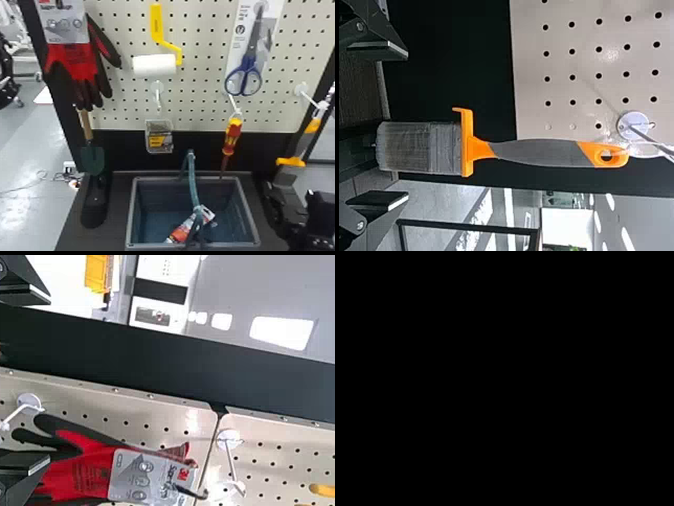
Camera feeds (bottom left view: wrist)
Prompt: depth from camera for pixel <253, 328>
Give it in centimeters.
Response: ~34.6 cm.

Prompt: closer to camera: the grey card at pixel <146, 483> or the pegboard at pixel <154, 414>?
Response: The grey card.

Prompt: Roughly how far is the grey card at pixel <146, 483> from pixel <76, 459> in the actual scene? Give it in centimeters.
Response: ~7.6 cm.

Prompt: Depth-wise, pixel <274, 474> or pixel <179, 464>: which comes first?
Response: Pixel <179, 464>.

